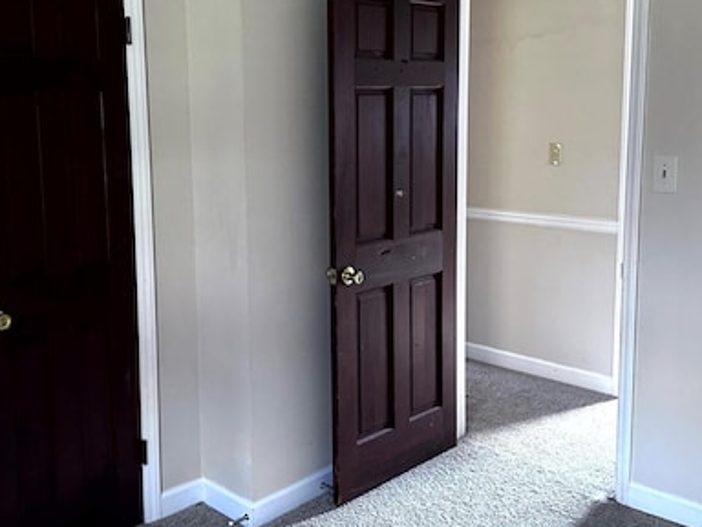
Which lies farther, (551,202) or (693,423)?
(551,202)

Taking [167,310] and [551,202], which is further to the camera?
[551,202]

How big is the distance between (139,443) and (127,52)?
1.42m

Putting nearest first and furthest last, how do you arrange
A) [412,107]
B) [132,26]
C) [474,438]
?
[132,26] → [412,107] → [474,438]

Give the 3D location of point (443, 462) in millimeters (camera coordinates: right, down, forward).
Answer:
(397, 856, 3490)

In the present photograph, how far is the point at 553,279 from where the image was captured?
4.37 metres

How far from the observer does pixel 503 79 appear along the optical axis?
4.39 meters

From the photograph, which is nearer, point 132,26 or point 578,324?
point 132,26

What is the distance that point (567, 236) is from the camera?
427 cm

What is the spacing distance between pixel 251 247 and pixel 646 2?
1644mm

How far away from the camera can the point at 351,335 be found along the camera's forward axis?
303cm

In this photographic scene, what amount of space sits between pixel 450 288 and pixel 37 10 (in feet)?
6.57

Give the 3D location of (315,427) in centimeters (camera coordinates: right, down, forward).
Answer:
(-14, 65, 316)

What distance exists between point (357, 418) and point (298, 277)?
23.6 inches

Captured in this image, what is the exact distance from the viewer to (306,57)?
9.48ft

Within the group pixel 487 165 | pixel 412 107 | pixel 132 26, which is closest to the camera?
pixel 132 26

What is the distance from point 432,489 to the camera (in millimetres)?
3244

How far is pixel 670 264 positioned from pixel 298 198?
53.6 inches

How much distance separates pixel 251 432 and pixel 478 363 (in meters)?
2.17

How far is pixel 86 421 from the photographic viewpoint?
2722mm

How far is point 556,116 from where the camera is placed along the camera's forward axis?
4207 millimetres

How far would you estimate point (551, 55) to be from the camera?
417 centimetres

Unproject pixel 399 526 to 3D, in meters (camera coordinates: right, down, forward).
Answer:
(0.18, 0.96, 2.97)
